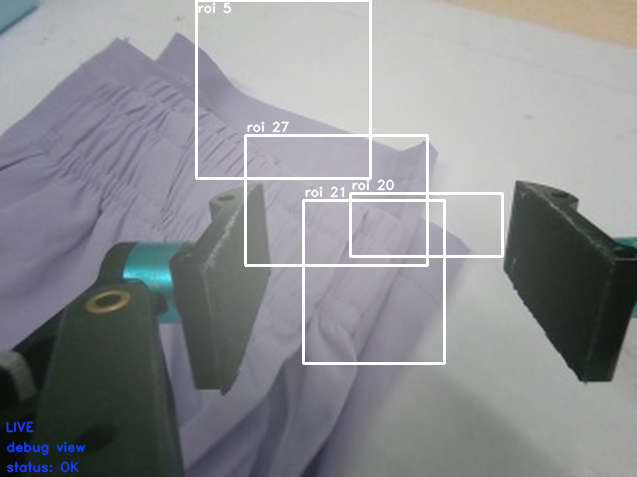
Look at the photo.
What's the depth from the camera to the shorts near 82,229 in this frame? Approximately 6 inches.
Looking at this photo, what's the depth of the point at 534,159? About 6 inches.
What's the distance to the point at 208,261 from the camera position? 3 inches or so.
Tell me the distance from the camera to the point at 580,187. Approximately 6 inches.
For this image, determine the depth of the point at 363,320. 5 inches, roughly.
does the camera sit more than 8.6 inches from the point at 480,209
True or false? false
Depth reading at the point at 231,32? Estimated at 9 inches.
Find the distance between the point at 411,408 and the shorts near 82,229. Around 4 inches, point to point.
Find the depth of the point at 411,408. About 5 inches from the camera.
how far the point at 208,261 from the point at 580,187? Just about 5 inches.
